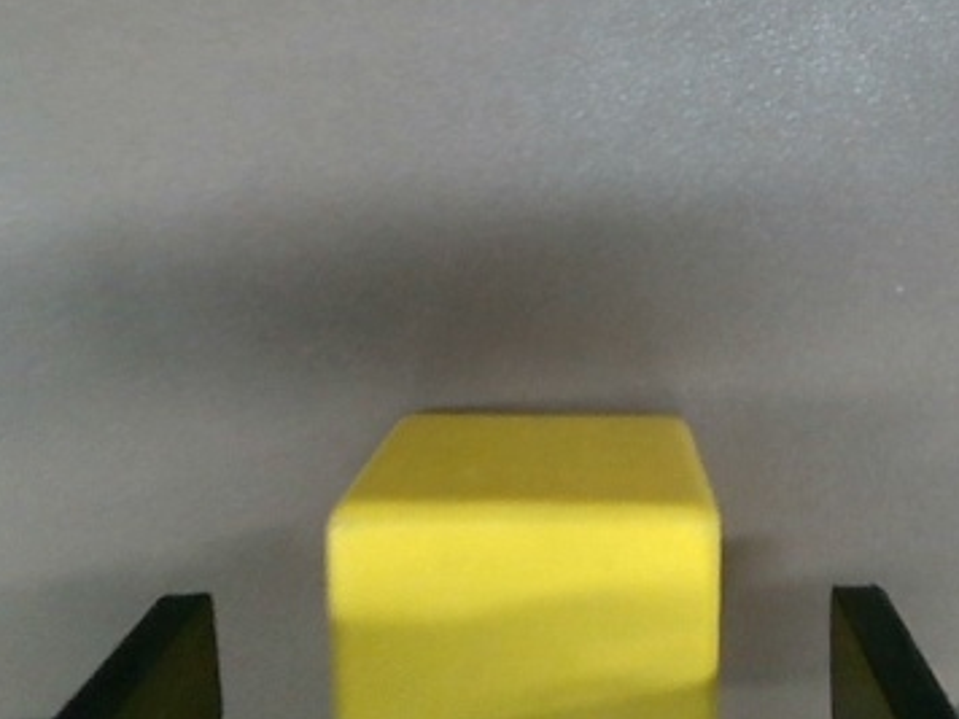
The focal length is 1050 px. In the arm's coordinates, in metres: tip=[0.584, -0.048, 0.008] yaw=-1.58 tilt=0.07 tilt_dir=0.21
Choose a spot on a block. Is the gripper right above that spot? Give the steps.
Block: pixel (526, 620)
Going straight down, the gripper lands at: (525, 609)
Offset right in the picture ≈ 0.002 m
Offset up in the picture ≈ 0.011 m
Picture right, in the arm's axes = (cos(yaw), sin(yaw)) = (cos(-1.58), sin(-1.58)) = (-0.009, -1.000)
Picture up, in the arm's axes = (-sin(yaw), cos(yaw)) = (1.000, -0.009)
Move = offset right × picture right + offset up × picture up = 0.002 × (-0.009, -1.000) + 0.011 × (1.000, -0.009) = (0.011, -0.002) m
Target = tip + move = (0.584, -0.048) + (0.011, -0.002) = (0.595, -0.050) m
Length of the move = √(0.011² + (-0.002)²) = 0.011 m
Lined up (within 0.02 m)? 0.011 < 0.02, so yes
